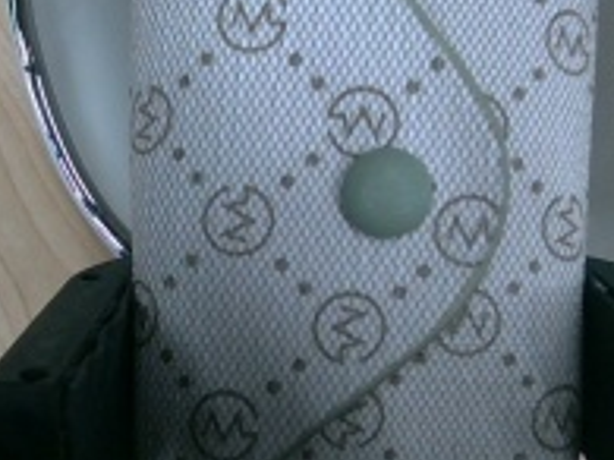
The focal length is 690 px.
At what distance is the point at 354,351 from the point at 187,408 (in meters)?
0.021

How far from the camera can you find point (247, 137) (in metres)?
0.077

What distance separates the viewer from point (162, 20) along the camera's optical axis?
0.077 m

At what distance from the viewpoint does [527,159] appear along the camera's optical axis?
0.078 m

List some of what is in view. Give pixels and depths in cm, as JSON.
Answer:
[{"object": "snap button", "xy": [363, 196], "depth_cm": 7.6}]

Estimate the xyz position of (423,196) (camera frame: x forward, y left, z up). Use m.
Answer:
(0.077, -0.013, 0.004)

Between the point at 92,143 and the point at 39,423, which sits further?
the point at 92,143

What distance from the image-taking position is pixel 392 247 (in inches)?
3.03

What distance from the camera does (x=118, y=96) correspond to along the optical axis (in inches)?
5.06

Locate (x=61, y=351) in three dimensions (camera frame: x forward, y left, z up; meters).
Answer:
(0.068, 0.025, -0.012)

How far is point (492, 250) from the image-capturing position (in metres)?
0.078

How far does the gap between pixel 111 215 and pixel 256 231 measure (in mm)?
51

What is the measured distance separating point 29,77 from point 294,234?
6.6 cm

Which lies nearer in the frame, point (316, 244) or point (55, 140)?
point (316, 244)

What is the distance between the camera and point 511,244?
0.078m

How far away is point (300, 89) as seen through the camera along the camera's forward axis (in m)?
0.077

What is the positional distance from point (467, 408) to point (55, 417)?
0.045 m
